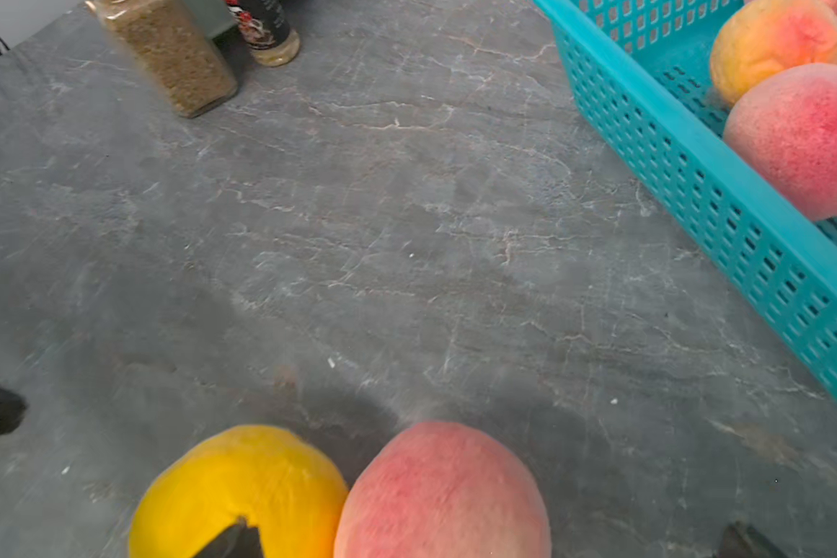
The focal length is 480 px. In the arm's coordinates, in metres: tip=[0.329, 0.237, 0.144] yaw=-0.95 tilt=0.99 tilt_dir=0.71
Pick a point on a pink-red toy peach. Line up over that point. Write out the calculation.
Pink-red toy peach: at (440, 528)
Spot straight below the gripper: (526, 503)
Error right in the image ≈ -0.027 m
Error up in the image ≈ -0.007 m
Image right, in the arm's axes = (cos(yaw), sin(yaw)) = (cos(-0.95), sin(-0.95)) = (0.582, -0.813)
Image up, in the arm's axes = (-sin(yaw), cos(yaw)) = (0.813, 0.582)
Move = error right * image right + error up * image up = -0.027 * (0.582, -0.813) + (-0.007) * (0.813, 0.582) = (-0.021, 0.018) m
Goal = tip + move = (0.329, 0.237) + (-0.021, 0.018) = (0.308, 0.255) m
Distance to move = sqrt((-0.021)^2 + 0.018^2) = 0.028 m
Lined up before the move (within 0.02 m)? 0.028 >= 0.02, so no
